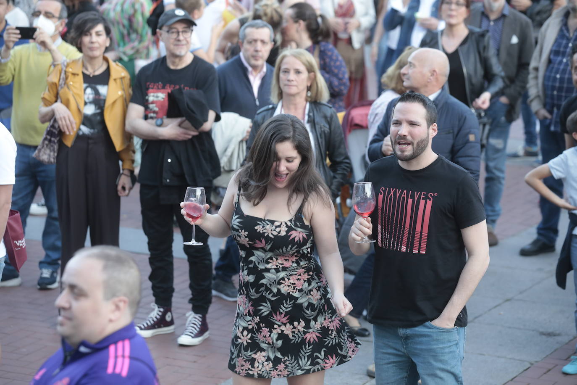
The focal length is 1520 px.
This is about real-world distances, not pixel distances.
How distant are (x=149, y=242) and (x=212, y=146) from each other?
89 centimetres

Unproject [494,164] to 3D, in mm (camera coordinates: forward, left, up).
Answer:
(17187, -2332, 316)

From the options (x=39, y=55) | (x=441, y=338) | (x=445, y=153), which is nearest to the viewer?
(x=441, y=338)

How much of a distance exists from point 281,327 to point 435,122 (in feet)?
4.18

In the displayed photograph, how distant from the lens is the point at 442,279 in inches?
283

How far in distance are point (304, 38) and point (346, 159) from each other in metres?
4.22

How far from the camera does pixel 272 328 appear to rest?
7590mm

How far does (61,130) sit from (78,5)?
692 cm

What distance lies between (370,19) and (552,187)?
639 centimetres

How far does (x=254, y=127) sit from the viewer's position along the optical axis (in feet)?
37.3

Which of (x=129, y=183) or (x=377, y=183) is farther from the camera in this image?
(x=129, y=183)

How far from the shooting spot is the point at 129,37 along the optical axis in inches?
755

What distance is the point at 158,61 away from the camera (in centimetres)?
1190

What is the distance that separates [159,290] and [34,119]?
2.81m

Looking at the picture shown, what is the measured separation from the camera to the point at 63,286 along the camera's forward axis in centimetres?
491

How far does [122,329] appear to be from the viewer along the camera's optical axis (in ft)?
16.0

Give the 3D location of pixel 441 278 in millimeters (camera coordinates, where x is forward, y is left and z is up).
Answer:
(7184, -721, -404)

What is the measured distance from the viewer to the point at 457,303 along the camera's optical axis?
23.1ft

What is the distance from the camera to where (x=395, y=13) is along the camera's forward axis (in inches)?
806

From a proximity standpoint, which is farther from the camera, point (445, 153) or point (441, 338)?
point (445, 153)

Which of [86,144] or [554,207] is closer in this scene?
[86,144]

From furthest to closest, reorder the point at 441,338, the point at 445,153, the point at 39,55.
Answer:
the point at 39,55, the point at 445,153, the point at 441,338

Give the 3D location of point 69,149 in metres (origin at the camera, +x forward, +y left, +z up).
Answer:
(11.87, 1.71, 0.34)
